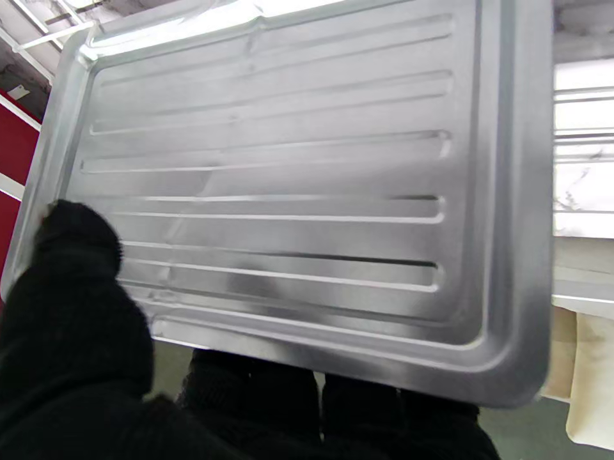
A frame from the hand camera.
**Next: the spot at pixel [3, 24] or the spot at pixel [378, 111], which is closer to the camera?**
Looks like the spot at pixel [378, 111].

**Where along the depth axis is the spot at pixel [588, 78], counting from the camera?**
Roughly 18.5 centimetres.

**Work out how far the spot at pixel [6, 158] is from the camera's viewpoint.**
Roughly 24.8 centimetres from the viewpoint.

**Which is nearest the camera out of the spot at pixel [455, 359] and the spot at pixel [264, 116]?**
Should be the spot at pixel [455, 359].

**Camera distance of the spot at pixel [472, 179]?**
Looks like 9.9 centimetres.

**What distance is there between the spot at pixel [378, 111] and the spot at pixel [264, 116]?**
About 4.4 centimetres, straight-line.

